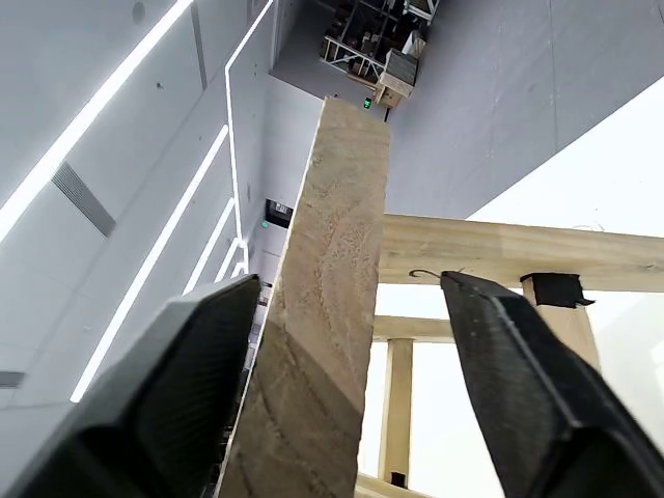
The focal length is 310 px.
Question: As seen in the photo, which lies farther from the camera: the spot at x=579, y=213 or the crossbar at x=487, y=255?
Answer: The spot at x=579, y=213, it's more distant.

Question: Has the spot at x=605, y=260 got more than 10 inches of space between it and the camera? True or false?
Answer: False

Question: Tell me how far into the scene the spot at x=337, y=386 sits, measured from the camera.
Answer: 7.4 centimeters, roughly.

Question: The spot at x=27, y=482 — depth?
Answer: Roughly 4.2 centimeters.

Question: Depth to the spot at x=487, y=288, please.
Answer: Around 8.2 centimeters.

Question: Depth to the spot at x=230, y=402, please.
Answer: The depth is 8.0 centimeters.

